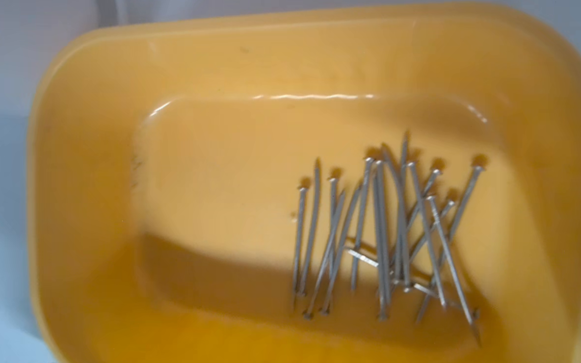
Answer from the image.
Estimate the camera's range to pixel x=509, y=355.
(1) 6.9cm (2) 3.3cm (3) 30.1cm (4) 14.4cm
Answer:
4
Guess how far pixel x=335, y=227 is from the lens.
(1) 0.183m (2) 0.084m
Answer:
1
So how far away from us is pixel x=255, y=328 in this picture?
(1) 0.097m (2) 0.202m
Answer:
2
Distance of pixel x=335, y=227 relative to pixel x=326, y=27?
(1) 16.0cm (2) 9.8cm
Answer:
2
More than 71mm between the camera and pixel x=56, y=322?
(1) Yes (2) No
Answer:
1
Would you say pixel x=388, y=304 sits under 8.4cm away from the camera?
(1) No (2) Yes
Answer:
1
